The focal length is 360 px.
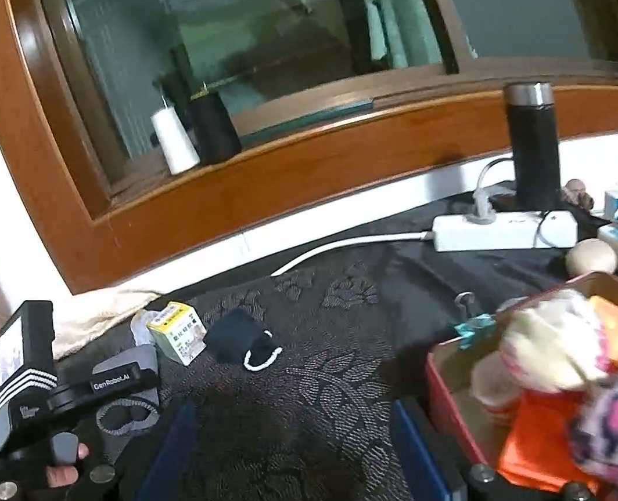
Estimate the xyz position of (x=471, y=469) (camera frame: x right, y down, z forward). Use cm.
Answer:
(4.1, 5.2, 6.9)

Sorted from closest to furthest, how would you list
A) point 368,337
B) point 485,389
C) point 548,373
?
point 548,373
point 485,389
point 368,337

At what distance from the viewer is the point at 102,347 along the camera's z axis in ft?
1.487

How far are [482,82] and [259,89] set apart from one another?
0.465 meters

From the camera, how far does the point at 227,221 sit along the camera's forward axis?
54.0cm

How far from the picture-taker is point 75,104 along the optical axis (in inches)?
20.07

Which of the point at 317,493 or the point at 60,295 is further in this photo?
the point at 60,295

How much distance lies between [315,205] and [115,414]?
1.341ft

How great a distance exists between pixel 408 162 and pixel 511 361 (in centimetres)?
45.0

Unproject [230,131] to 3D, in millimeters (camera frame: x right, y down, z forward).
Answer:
(-111, -177, 495)

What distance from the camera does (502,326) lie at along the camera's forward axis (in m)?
0.210

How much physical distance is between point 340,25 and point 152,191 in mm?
578

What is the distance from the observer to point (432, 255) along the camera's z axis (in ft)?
1.370

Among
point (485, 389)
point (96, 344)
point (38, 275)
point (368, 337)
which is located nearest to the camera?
point (485, 389)

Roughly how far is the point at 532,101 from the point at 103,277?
2.229 feet

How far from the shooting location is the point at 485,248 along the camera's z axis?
394 millimetres

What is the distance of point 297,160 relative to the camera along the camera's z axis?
52.4cm

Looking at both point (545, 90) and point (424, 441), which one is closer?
point (424, 441)

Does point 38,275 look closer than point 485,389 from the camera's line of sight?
No

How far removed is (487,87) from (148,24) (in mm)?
693

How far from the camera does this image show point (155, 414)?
277 mm

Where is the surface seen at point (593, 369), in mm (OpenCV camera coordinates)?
(135, 48, 121)

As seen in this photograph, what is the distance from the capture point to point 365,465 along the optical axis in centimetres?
20.0
